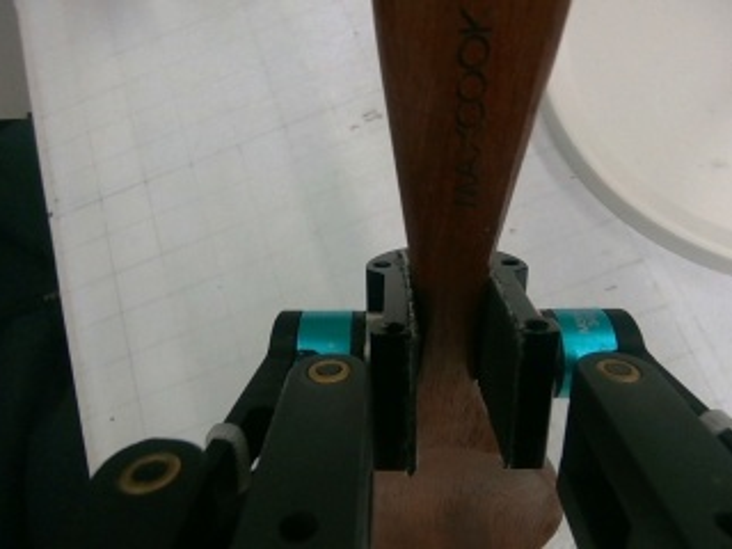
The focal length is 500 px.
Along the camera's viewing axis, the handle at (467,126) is 0.063 metres out.
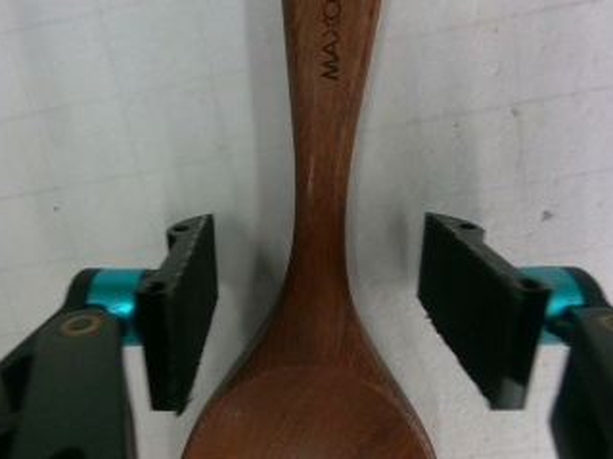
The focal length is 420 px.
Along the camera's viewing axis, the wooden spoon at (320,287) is 0.098 metres out.
